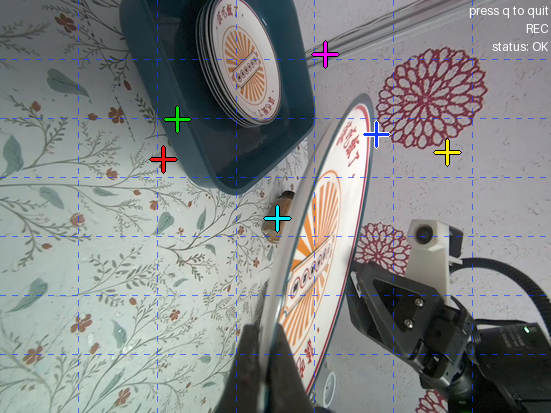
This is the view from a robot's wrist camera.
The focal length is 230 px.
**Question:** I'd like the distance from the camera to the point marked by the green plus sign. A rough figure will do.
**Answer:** 25 cm

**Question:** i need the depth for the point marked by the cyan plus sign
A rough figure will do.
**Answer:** 47 cm

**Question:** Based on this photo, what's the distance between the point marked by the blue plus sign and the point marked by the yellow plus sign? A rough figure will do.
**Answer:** 16 cm

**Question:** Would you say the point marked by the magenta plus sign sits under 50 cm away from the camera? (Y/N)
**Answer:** N

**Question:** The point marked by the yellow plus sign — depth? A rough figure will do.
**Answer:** 55 cm

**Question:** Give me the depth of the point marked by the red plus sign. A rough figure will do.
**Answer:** 29 cm

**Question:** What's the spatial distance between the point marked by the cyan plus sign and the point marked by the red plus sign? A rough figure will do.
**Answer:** 24 cm

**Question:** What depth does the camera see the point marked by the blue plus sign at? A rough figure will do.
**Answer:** 63 cm

